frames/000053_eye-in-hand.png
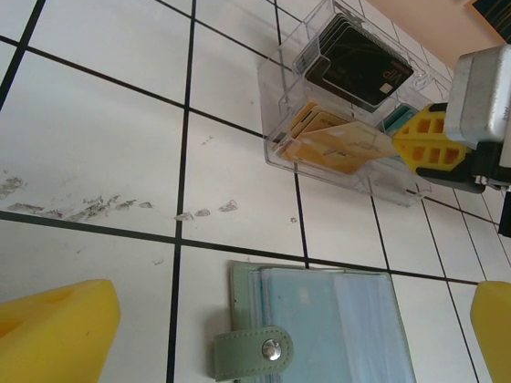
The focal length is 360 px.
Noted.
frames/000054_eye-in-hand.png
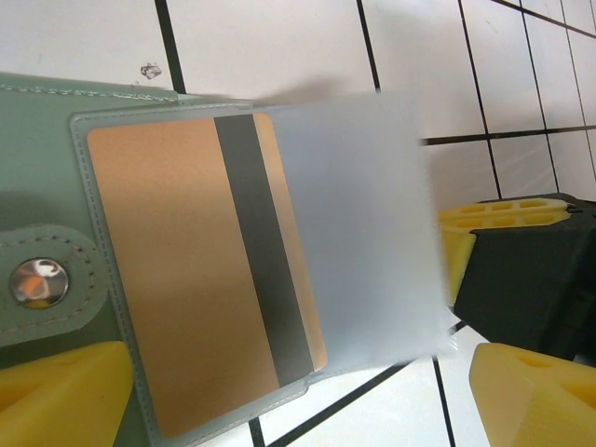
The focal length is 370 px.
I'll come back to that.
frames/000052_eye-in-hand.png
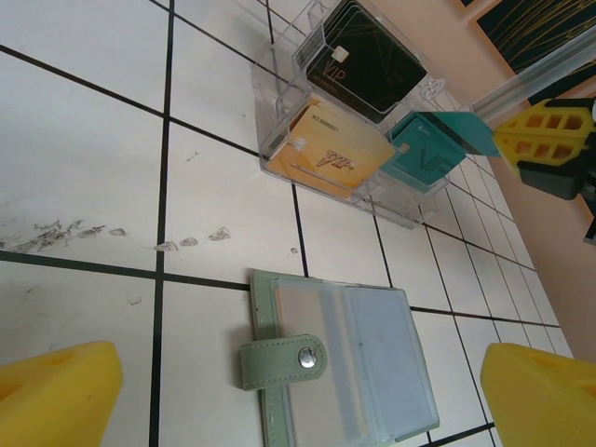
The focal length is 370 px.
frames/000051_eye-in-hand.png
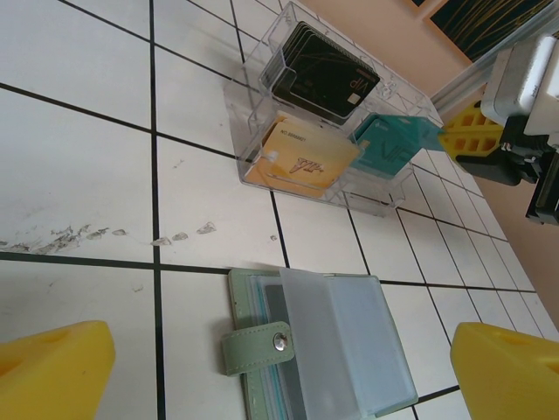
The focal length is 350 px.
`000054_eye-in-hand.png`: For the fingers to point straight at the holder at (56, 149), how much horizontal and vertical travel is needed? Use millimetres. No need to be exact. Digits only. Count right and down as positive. -66, -47
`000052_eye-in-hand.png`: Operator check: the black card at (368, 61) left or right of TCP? right
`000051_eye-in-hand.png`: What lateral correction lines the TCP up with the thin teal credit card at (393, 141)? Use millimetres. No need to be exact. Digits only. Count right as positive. 111
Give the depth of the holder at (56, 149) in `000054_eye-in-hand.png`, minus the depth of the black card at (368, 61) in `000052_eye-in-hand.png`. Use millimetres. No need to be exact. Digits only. -163
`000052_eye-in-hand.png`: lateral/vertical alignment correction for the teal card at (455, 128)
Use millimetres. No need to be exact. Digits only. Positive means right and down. 126, -11
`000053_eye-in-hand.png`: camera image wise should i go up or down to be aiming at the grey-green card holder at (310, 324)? down
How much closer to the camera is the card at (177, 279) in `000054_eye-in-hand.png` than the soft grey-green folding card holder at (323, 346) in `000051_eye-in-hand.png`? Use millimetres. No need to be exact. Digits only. 128
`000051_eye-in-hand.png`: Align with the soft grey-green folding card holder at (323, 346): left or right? right
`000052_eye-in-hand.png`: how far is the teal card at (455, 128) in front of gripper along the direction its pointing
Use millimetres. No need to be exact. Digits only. 231
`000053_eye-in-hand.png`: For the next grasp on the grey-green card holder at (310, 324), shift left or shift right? right
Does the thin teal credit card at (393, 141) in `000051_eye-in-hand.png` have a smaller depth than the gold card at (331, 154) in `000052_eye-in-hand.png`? no
